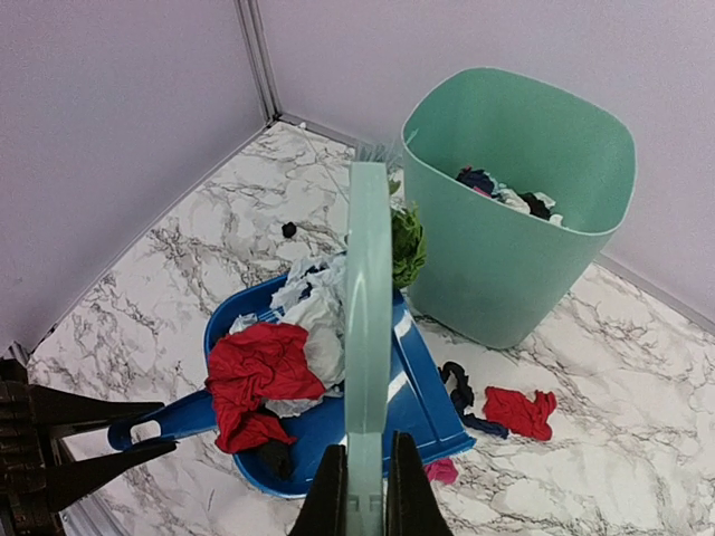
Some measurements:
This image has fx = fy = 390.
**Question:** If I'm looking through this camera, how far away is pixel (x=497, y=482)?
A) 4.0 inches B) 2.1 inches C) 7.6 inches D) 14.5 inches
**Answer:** D

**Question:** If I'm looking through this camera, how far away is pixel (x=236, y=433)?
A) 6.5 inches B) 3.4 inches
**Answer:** A

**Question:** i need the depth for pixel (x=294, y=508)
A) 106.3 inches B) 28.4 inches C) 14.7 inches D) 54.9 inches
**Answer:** C

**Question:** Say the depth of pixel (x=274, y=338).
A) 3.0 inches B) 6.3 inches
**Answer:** B

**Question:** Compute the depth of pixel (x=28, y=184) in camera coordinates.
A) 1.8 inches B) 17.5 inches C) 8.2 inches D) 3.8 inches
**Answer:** B

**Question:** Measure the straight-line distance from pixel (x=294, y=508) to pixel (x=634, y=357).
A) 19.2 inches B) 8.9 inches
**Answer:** A

